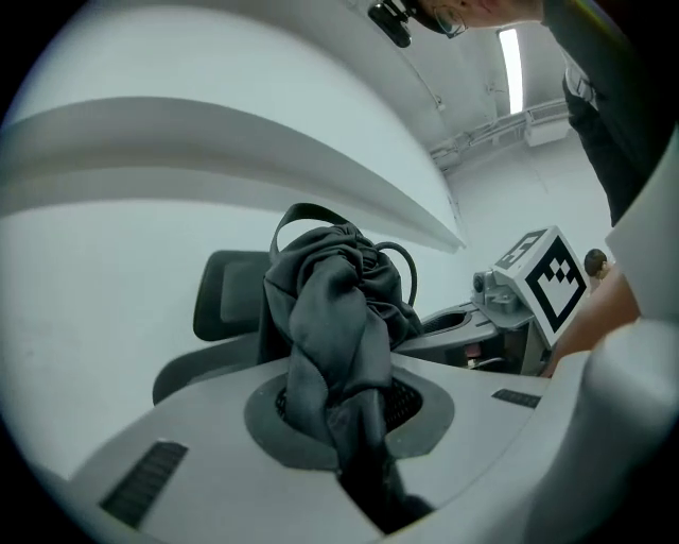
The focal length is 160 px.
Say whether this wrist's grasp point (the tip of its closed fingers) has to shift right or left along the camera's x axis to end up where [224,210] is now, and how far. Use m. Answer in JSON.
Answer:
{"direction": "left", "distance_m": 0.282}

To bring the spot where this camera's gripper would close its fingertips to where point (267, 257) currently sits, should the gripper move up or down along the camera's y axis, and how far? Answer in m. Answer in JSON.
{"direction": "up", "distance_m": 0.084}

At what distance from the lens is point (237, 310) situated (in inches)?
9.78

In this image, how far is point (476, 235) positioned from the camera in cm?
236.7

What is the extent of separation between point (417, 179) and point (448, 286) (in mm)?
1071

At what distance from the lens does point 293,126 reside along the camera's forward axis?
298mm

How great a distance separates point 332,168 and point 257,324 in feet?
1.619

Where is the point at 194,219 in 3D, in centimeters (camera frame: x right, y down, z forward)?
(-31.8, -11.4, 27.0)

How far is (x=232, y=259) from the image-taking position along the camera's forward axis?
0.269 metres

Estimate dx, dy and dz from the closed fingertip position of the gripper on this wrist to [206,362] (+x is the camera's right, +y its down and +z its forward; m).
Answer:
(-0.215, 0.089, 0.075)

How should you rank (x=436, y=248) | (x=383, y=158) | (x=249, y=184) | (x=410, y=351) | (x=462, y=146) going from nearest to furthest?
(x=410, y=351) → (x=249, y=184) → (x=383, y=158) → (x=436, y=248) → (x=462, y=146)

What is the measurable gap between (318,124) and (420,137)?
2545 mm

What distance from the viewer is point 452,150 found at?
6.696 feet

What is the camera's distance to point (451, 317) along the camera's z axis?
0.163 m

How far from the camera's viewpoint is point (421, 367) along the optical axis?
78 mm

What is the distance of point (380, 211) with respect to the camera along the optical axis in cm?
79.1

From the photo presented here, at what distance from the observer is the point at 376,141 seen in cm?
61.3

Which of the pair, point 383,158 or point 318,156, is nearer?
point 318,156

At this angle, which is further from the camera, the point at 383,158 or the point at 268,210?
the point at 383,158

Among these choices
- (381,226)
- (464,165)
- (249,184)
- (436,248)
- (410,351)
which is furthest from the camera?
(464,165)

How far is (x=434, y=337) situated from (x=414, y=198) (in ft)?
2.745

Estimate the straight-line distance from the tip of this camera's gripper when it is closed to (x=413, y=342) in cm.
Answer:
6.0

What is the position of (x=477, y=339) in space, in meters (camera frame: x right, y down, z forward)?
(0.107, 0.053, 0.096)

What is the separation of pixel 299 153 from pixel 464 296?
102.52 inches

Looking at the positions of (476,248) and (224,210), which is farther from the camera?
(476,248)

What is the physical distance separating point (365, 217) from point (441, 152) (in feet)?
9.322

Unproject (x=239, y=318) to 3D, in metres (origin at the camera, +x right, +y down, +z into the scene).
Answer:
(-0.177, 0.083, 0.249)
